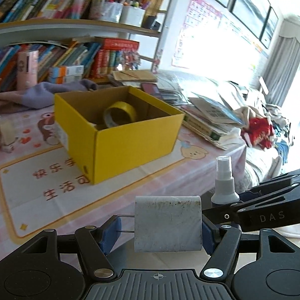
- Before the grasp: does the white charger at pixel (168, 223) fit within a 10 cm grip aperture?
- Yes.
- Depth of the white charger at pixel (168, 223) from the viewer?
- Roughly 12.4 cm from the viewpoint.
